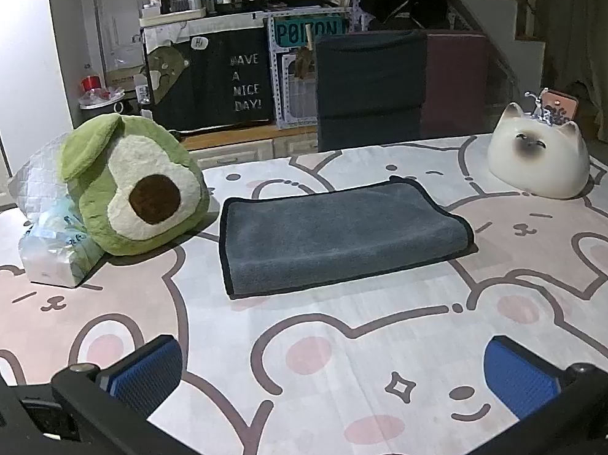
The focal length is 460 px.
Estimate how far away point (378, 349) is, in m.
0.438
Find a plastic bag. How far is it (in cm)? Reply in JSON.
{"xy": [52, 246], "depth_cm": 49.0}
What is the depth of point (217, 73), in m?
2.155
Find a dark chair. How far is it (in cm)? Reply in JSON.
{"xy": [371, 92], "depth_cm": 142.2}
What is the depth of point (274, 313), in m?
0.483
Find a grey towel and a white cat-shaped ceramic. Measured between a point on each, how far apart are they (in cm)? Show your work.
Grey towel: at (341, 237), depth ~ 57.9 cm
White cat-shaped ceramic: at (540, 160), depth ~ 65.0 cm
Offset across the image ~ 33.1 cm
Depth offset = 65.0 - 57.9 = 7.1 cm
Distance = sqrt(offset across the image**2 + depth offset**2) = sqrt(33.1**2 + 7.1**2) = 33.9 cm
